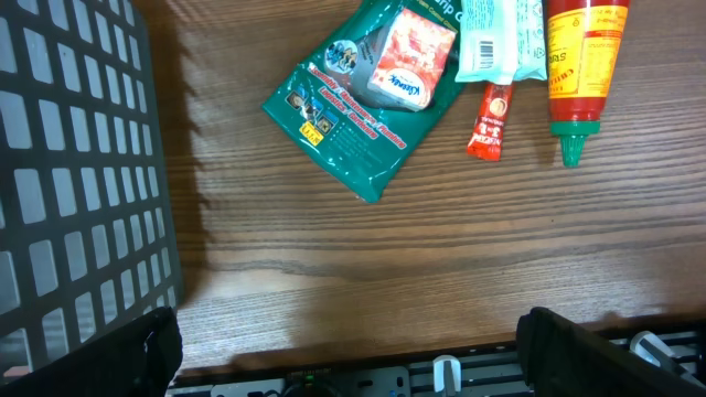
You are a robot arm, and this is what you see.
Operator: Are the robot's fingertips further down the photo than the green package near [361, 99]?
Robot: yes
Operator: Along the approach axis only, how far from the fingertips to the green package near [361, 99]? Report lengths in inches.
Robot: ~10.3 inches
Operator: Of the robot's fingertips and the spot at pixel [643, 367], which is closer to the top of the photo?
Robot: the robot's fingertips
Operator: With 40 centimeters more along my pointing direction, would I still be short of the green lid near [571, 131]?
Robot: no
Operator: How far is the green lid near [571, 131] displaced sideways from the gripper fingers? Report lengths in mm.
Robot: right 198 millimeters
